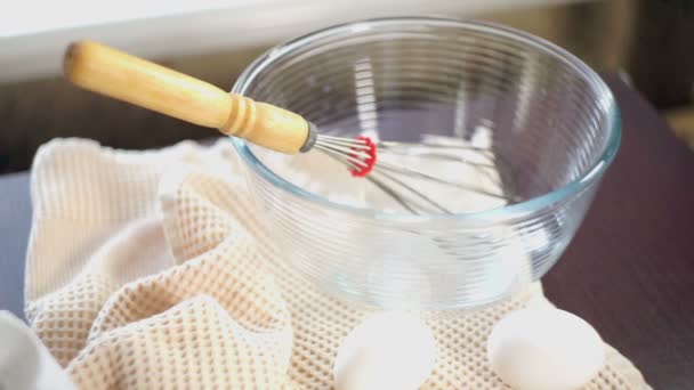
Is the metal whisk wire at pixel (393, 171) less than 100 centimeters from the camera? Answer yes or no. Yes
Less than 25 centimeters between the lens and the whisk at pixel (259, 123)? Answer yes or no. No
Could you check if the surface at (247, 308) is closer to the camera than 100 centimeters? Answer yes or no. Yes
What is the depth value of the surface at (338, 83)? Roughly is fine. 78 centimeters, roughly.
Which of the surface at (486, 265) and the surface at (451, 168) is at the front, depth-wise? The surface at (486, 265), it seems.
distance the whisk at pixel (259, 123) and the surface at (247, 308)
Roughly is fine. I'd say 11 centimeters.
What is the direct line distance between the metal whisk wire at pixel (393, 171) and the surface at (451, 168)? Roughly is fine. The distance is about 5 centimeters.
